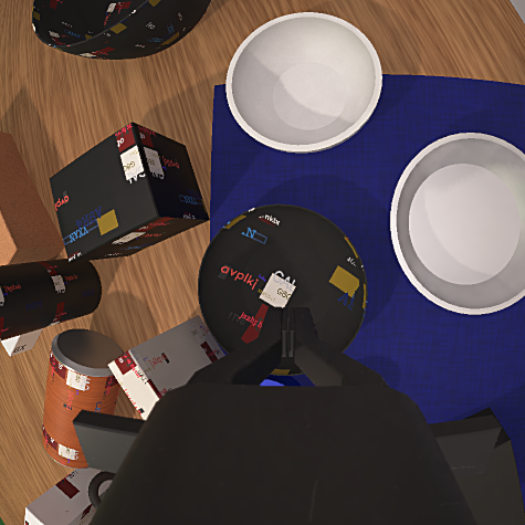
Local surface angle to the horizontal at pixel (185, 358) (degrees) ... 90 deg
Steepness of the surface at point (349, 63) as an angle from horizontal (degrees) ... 48 deg
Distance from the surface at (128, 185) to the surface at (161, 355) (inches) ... 4 inches
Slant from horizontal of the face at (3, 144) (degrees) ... 90 deg
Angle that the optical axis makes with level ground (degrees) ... 74 deg
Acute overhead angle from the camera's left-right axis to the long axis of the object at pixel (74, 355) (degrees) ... 67 deg
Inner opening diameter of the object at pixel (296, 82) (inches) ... 4 inches
